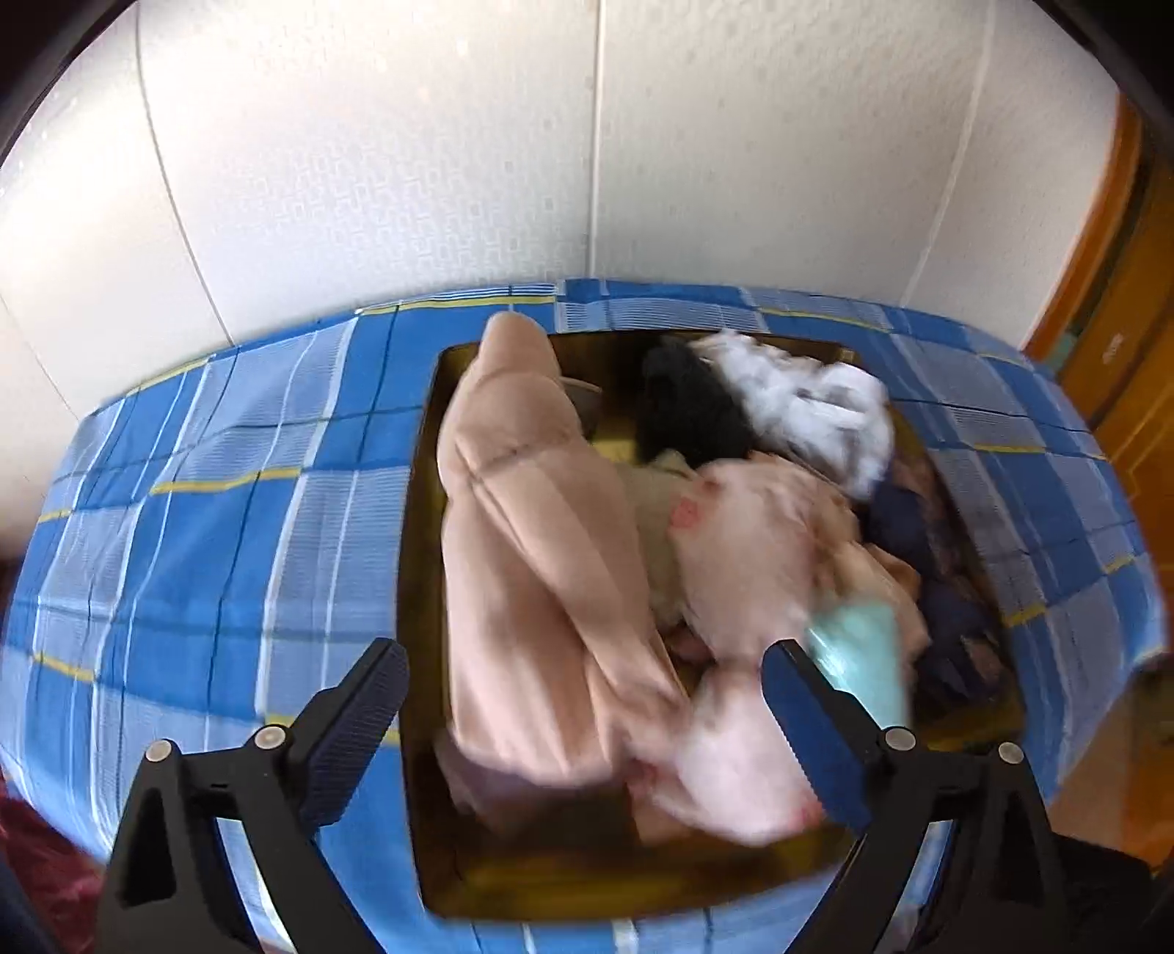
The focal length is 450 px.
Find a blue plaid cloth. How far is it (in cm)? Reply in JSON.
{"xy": [220, 470], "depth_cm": 25.1}
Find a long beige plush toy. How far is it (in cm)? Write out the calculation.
Position in the image: (528, 514)
Opposite edges: (444, 578), (636, 524)
Apparent size = sqrt((636 - 444)^2 + (578 - 524)^2) = 199 px
Physical size: about 6.8 cm
Depth = focal length * physical size / apparent size = 450 * 6.8 / 199 = 15.4 cm
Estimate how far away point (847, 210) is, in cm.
32.4
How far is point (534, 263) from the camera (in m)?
0.367
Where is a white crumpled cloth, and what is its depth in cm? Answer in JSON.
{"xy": [814, 412], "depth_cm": 20.7}
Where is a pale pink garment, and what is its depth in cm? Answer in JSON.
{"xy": [763, 544], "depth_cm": 17.0}
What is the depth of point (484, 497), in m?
0.143
